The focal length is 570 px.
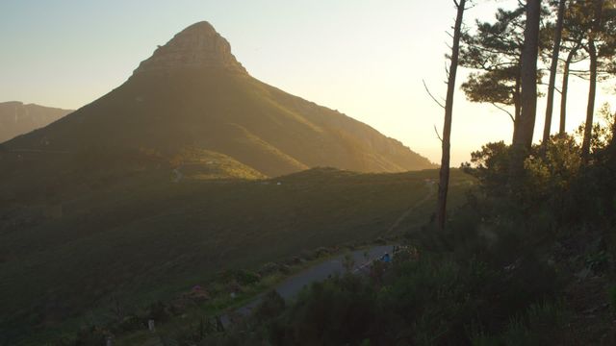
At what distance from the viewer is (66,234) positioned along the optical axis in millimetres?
61062

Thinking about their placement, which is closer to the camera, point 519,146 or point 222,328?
point 222,328

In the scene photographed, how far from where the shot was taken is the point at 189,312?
15.2 m

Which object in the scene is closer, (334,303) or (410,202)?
(334,303)

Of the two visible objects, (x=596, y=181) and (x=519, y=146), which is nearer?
(x=596, y=181)

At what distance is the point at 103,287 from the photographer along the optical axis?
38.7 meters

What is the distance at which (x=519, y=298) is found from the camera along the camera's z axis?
5.96m

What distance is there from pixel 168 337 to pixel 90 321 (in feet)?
38.0

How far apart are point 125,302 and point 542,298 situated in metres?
27.7

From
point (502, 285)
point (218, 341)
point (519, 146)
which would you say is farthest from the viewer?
point (519, 146)

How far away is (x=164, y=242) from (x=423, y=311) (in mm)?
44514

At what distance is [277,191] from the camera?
63.4 m

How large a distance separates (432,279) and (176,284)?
25316 mm

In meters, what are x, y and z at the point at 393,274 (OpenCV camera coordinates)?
(1.29, 1.54, 8.63)

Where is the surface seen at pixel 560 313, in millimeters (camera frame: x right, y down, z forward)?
(2217, 1237, 4996)

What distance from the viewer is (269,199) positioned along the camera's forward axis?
197 ft

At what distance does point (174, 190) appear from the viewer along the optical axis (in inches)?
2968

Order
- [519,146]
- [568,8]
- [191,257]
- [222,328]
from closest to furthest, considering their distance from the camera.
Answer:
[222,328] → [519,146] → [568,8] → [191,257]

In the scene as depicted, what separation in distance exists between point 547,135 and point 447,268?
1630 centimetres

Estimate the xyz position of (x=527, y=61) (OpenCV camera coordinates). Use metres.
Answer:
(5.51, -2.81, 14.27)

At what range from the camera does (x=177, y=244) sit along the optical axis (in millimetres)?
47312

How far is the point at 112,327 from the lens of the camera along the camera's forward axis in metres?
14.6

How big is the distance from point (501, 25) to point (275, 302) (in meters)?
19.2
